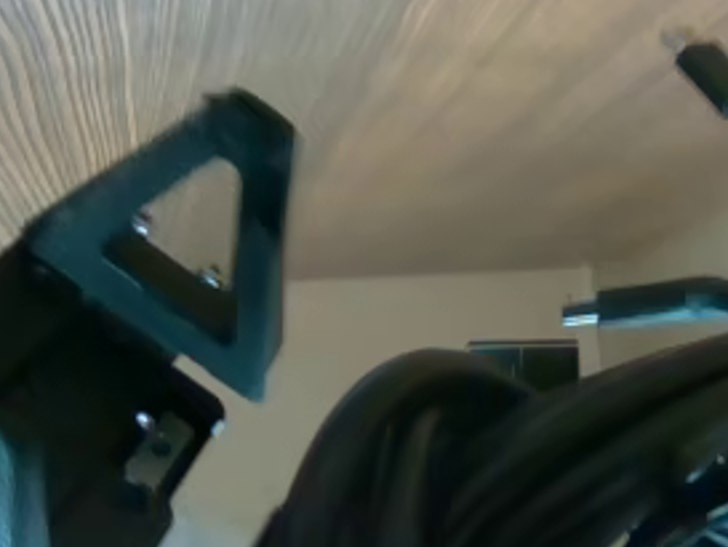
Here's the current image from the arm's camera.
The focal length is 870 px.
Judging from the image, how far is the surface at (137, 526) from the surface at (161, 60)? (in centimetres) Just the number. 26.6
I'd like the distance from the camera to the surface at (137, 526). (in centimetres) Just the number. 18.3
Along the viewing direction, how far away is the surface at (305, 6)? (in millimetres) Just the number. 360
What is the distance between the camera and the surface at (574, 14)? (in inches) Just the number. 15.2
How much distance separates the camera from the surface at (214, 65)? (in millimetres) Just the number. 408
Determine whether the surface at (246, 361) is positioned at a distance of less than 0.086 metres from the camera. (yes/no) no
